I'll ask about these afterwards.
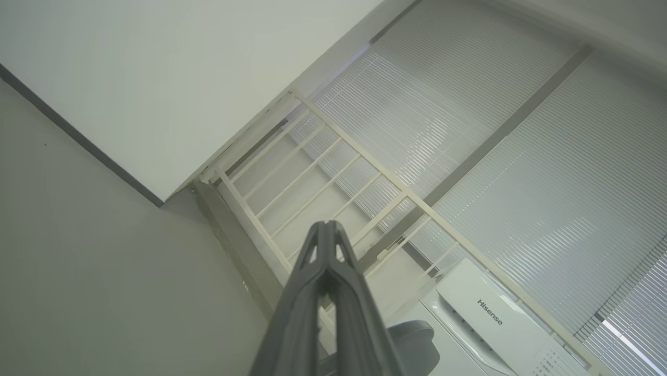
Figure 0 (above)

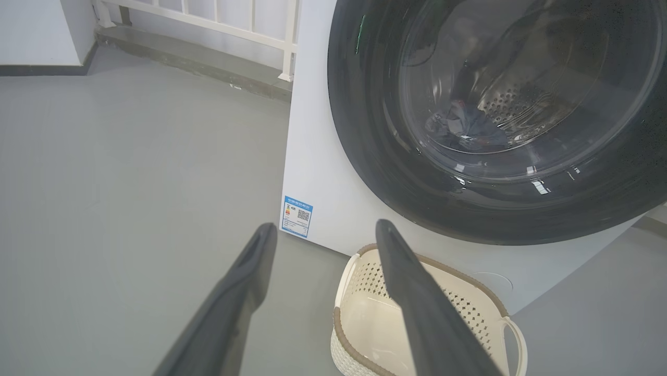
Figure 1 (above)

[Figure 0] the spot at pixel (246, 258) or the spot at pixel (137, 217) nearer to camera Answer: Going with the spot at pixel (137, 217).
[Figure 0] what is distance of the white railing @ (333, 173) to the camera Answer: It's about 1.59 m away.
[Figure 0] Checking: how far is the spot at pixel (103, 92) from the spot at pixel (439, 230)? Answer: roughly 1.79 m
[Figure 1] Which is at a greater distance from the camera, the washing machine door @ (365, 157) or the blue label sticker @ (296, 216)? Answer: The blue label sticker is further.
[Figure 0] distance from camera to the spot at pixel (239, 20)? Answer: Somewhere near 1.18 m.
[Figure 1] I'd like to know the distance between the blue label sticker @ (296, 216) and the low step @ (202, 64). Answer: Somewhere around 1.10 m.
